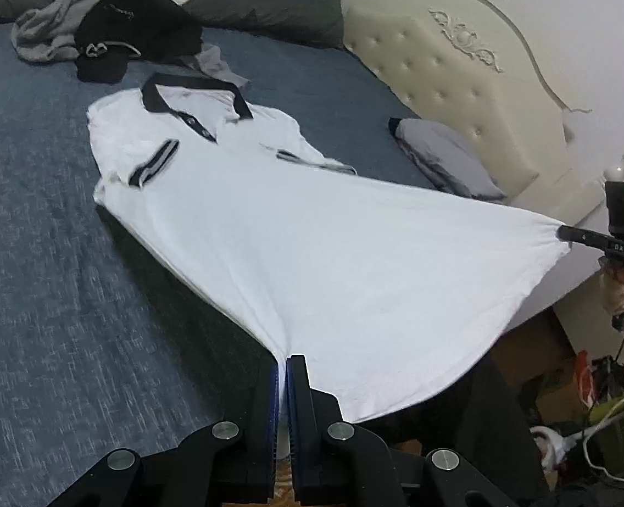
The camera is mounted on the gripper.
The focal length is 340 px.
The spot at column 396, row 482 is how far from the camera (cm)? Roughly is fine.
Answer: The spot at column 396, row 482 sits about 6 cm away.
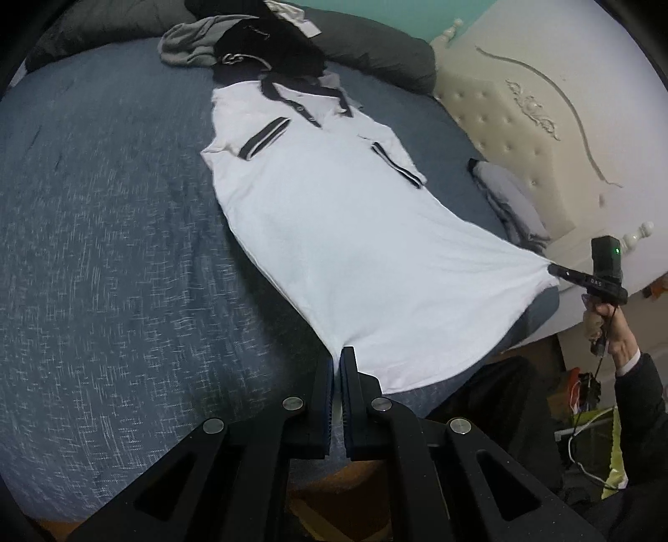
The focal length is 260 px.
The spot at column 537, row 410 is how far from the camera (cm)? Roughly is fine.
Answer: The spot at column 537, row 410 sits about 31 cm away.
